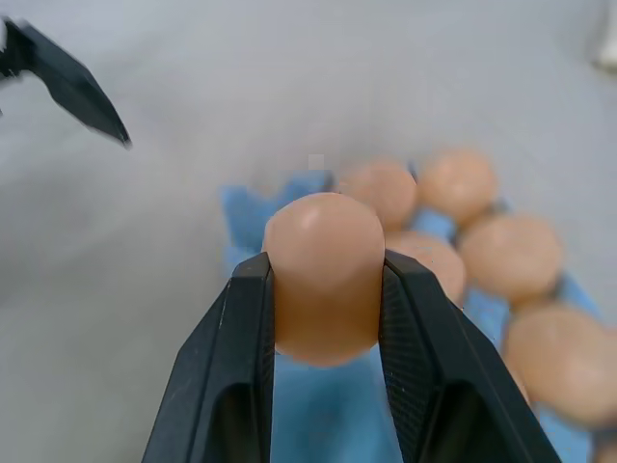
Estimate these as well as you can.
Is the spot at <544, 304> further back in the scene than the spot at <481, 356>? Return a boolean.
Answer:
true
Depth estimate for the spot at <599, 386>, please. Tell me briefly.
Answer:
120 millimeters, roughly.
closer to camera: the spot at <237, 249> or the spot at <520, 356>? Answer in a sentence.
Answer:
The nearer one is the spot at <520, 356>.
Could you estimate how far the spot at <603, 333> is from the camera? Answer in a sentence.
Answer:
It's about 124 millimeters away.
